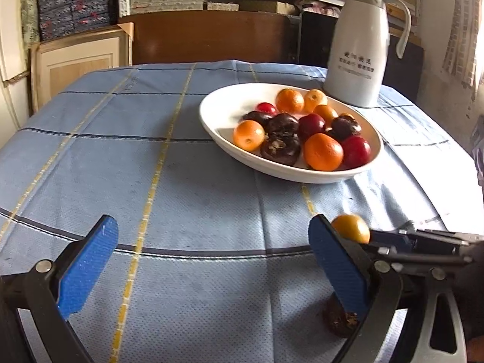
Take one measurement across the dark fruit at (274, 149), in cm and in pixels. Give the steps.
True span ≈ 4.4 cm
Opposite edges: (260, 149), (300, 150)
Span in the image = √((300 − 260)² + (150 − 149)²) = 40 px
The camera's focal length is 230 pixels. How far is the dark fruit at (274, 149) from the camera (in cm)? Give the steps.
Depth = focal length × true span / span in the image = 230 × 4.4 / 40 = 25.3 cm
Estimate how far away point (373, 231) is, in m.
0.154
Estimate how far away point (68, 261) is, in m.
0.068
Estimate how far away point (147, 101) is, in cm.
40.9
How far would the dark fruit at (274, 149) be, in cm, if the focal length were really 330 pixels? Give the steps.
Depth = focal length × true span / span in the image = 330 × 4.4 / 40 = 36.3 cm
